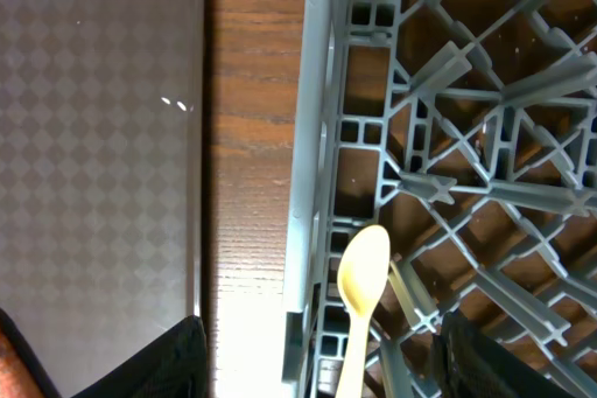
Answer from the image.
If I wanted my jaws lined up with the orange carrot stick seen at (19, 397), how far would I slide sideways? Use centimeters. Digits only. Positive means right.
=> -20.2
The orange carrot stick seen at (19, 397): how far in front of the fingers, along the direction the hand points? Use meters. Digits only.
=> 0.105
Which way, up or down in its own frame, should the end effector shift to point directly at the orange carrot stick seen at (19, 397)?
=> down
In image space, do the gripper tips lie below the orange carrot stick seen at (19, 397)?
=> no
